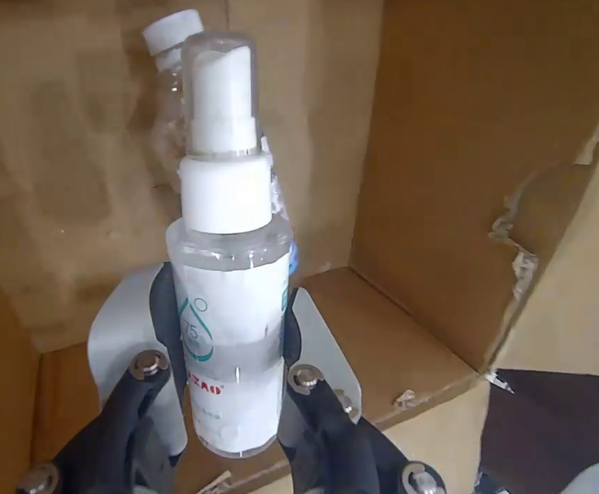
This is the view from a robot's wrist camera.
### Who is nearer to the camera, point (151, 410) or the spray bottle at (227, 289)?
Point (151, 410).

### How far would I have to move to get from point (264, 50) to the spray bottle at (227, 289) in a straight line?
18.8 cm.

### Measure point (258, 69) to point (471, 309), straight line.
20.8 cm.

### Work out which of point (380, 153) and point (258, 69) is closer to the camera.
Point (258, 69).

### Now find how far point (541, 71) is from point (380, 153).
11.7 cm.

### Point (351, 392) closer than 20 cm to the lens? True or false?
True.

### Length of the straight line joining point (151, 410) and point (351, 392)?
5.4 cm.

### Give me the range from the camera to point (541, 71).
18.4 cm.

